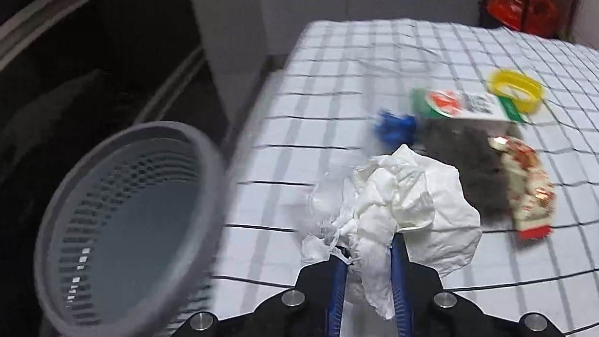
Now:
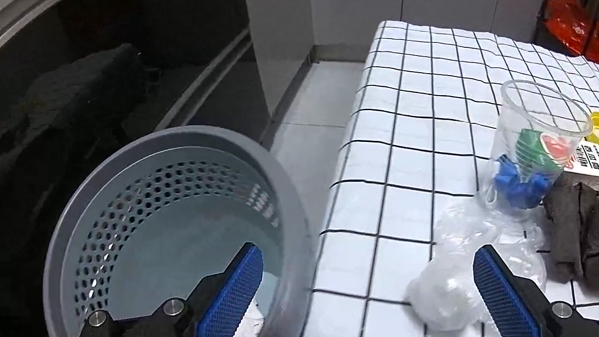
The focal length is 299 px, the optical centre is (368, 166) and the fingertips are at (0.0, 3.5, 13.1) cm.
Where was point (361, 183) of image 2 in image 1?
[269, 147]
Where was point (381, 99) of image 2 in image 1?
[294, 85]
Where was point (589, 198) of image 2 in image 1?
[467, 135]
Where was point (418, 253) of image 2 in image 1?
[308, 192]
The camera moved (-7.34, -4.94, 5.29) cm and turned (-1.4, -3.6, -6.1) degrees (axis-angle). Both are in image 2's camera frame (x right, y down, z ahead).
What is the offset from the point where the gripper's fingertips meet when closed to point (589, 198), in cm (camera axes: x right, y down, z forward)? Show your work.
Same point in image 1: (467, 135)
Lens distortion: too large to triangulate
Estimated depth ≈ 19.6 cm
Right of the camera ≈ 18.1 cm
Down from the camera ≈ 2.6 cm
Offset = (right, down, depth) - fingertips = (18.1, 2.6, 19.6) - (0.0, 3.5, 13.1) = (18.1, -0.9, 6.5) cm
Between the fingers? no
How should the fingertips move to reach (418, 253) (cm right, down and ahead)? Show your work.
Same point in image 1: (308, 192)
Lens distortion: small
Corrected for the turn = (308, 192) rotated by (1.4, 3.6, 6.1) degrees = (325, 179)
Parallax in x = 325 - 418 = -93 px
Pixels from centre = 325 - 368 = -43 px
Depth = (focal length · move right - pixels from centre · move ahead) / parallax = (299 · (-7.34) - (-43) · 5.29) / (-93) = (-2194.66 - (-227.47)) / (-93) = -1967.19 / (-93) = 21.2 cm
Right of the camera ≈ 3.6 cm
Down from the camera ≈ 6.4 cm
Offset = (right, down, depth) - fingertips = (3.6, 6.4, 21.2) - (0.0, 3.5, 13.1) = (3.6, 2.9, 8.1) cm
Between the fingers? no
